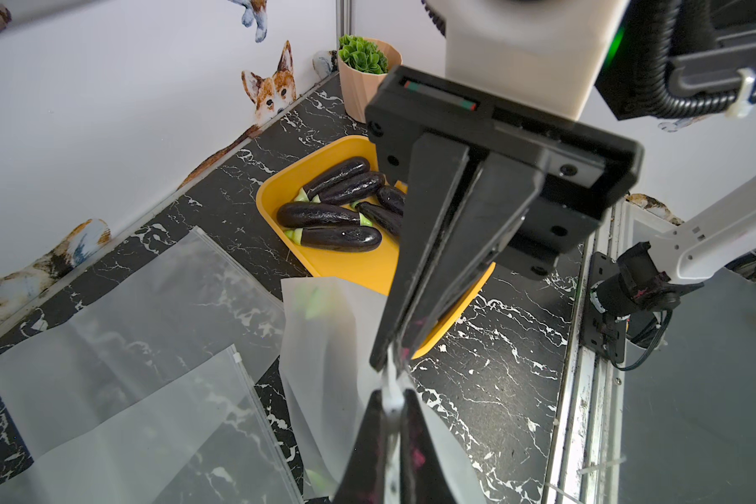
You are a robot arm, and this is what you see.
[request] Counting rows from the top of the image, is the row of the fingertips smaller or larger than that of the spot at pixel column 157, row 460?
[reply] The row number is smaller for the fingertips.
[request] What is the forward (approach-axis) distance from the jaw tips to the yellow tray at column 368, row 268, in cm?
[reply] Depth-wise, along the approach, the yellow tray at column 368, row 268 lies in front of the fingers by 34.3 cm.
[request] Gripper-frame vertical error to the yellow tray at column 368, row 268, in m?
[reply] The gripper's vertical error to the yellow tray at column 368, row 268, expressed in its own frame, is 0.158 m down.
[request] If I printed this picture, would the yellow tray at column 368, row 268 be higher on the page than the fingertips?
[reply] Yes.
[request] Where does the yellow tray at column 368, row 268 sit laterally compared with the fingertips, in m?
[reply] Relative to the jaws, the side-to-side position of the yellow tray at column 368, row 268 is 0.044 m left.
